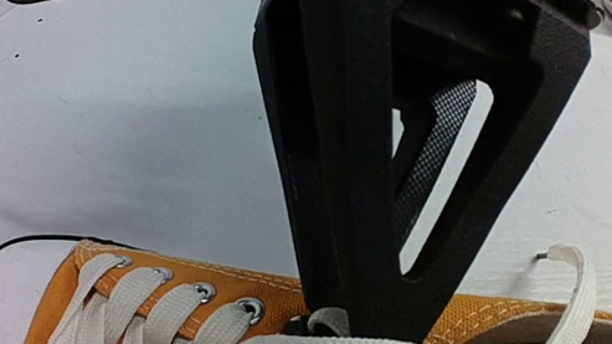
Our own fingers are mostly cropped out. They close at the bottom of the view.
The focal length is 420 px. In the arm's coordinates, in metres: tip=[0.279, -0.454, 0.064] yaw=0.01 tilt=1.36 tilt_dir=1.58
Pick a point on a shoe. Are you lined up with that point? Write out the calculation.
Shoe: pixel (96, 332)
Going straight down, the gripper lands at: (316, 332)
Gap right in the image ≈ -0.065 m
Gap up in the image ≈ 0.000 m
Image right, in the arm's axes = (cos(yaw), sin(yaw)) = (cos(0.01), sin(0.01)) = (1.000, 0.010)
Image up, in the arm's axes = (-sin(yaw), cos(yaw)) = (-0.010, 1.000)
Move = gap right * image right + gap up * image up = -0.065 * (1.000, 0.010) + 0.000 * (-0.010, 1.000) = (-0.065, -0.001) m
Target = tip + move = (0.279, -0.454) + (-0.065, -0.001) = (0.214, -0.455) m
Distance to move = sqrt((-0.065)^2 + (-0.001)^2) = 0.065 m
Lined up (within 0.02 m)? 0.065 >= 0.02, so no
